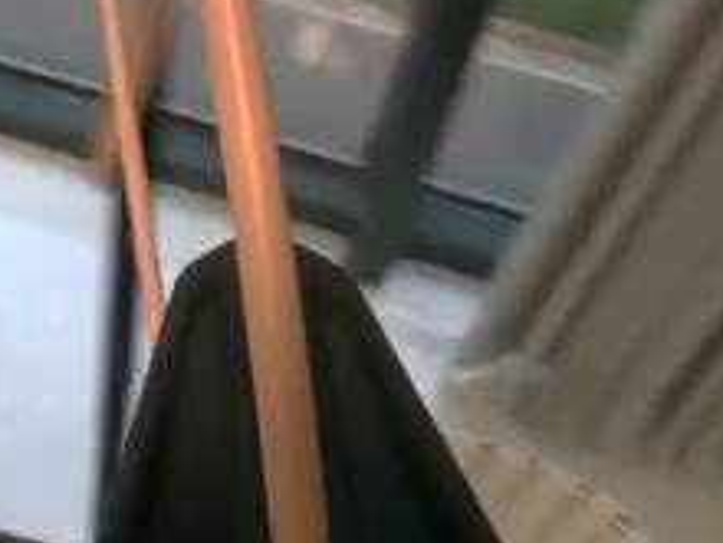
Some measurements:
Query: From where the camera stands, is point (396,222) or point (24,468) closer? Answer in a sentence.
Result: That's point (24,468).
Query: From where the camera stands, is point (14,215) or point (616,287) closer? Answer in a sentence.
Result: That's point (616,287).
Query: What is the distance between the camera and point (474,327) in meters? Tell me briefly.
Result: Maybe 1.39m.
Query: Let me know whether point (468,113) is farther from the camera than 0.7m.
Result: yep
